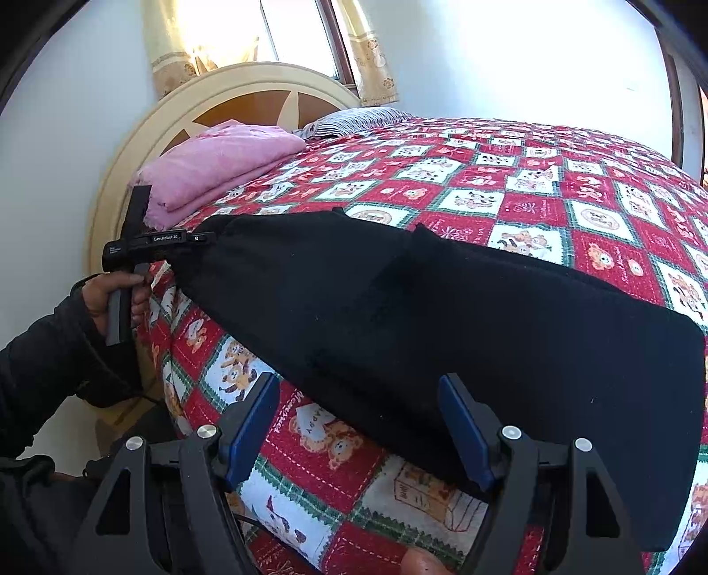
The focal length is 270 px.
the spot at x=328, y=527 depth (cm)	10.8
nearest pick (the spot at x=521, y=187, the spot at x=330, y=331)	spot at x=330, y=331
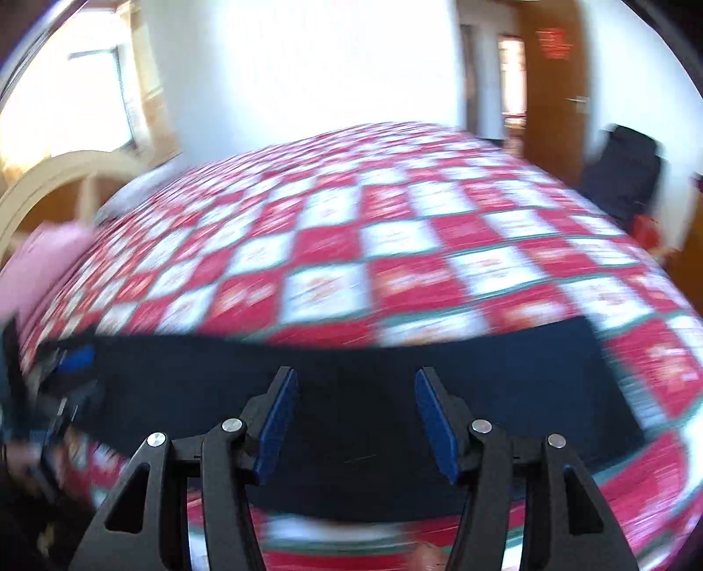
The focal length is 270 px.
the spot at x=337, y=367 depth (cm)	21.2
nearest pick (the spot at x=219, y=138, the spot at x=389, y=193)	spot at x=389, y=193
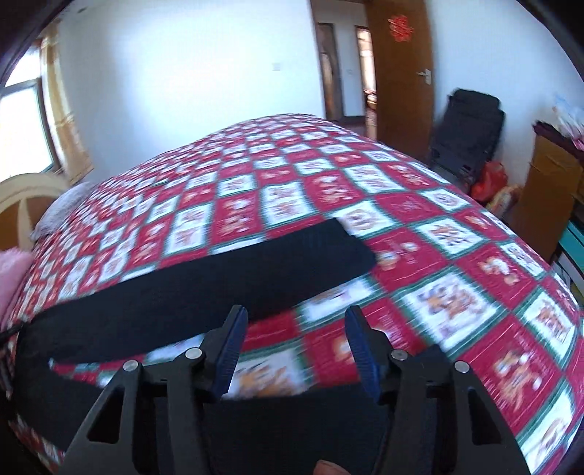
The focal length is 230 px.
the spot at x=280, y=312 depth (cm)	23.9
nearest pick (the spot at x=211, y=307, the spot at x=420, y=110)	spot at x=211, y=307
